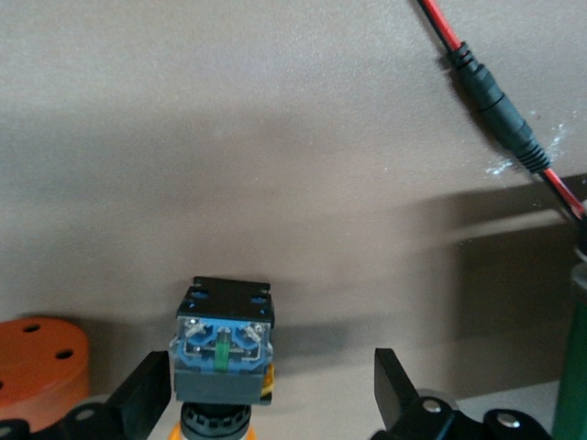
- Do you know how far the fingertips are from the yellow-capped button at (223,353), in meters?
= 0.042
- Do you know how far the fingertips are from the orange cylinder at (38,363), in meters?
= 0.091
